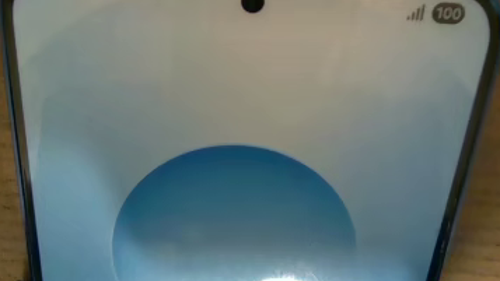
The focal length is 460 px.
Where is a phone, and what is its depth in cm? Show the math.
Pixel: (250, 97)
Opposite edges: (18, 175), (465, 175)
Apparent size = 465 - 18 = 447 px
Actual size ≈ 7.6 cm
Depth = focal length · actual size / apparent size = 460 · 7.6 / 447 = 7.8 cm
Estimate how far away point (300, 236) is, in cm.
8.0
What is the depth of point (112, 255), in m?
0.08
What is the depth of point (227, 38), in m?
0.07
